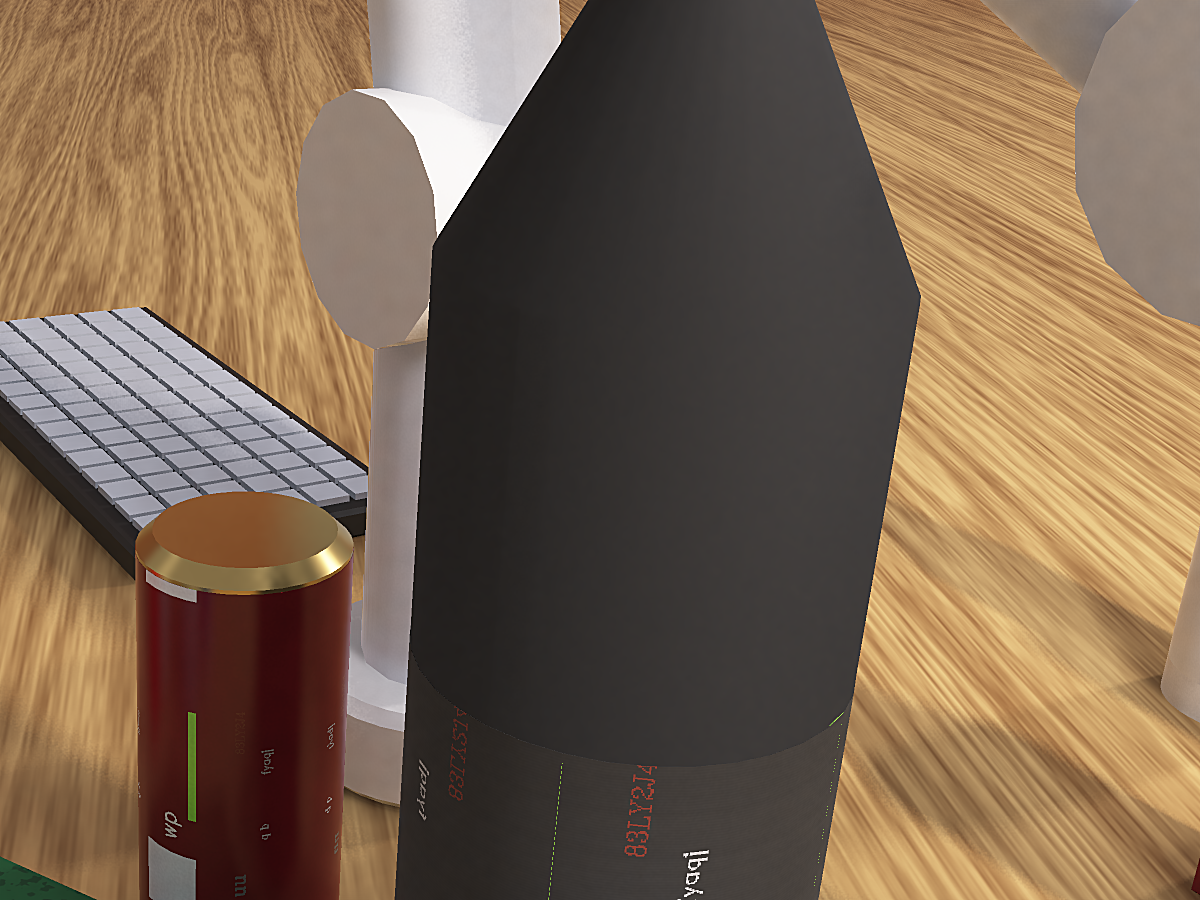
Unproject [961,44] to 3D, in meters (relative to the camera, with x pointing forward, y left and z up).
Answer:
(2.605, -0.573, 0.643)

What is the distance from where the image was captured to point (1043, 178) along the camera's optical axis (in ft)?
5.36

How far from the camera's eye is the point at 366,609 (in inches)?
21.49

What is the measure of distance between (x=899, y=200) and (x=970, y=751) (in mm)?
944

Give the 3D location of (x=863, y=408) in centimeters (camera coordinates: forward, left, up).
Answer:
(27.5, -4.4, 0.7)

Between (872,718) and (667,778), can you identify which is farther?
(872,718)

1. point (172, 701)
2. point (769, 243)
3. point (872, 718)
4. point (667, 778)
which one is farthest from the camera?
point (872, 718)

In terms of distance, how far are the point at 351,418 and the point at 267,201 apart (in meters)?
0.46

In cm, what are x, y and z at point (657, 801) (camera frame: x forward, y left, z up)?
(28.8, -1.0, -6.1)

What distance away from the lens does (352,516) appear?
0.71 m

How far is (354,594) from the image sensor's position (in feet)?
2.19

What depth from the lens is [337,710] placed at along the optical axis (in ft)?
1.37

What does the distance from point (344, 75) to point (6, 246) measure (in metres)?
0.79

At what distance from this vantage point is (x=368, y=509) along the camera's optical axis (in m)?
0.54

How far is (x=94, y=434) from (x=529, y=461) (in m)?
0.53

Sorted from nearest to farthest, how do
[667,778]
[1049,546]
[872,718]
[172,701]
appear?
1. [667,778]
2. [172,701]
3. [872,718]
4. [1049,546]

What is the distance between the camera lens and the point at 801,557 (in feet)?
0.91

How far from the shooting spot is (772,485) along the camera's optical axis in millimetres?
269

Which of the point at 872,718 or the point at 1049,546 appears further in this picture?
the point at 1049,546

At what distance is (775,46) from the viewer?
264 millimetres

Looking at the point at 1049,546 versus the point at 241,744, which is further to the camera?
the point at 1049,546

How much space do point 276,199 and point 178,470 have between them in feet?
1.89

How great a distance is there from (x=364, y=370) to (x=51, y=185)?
1.485 ft
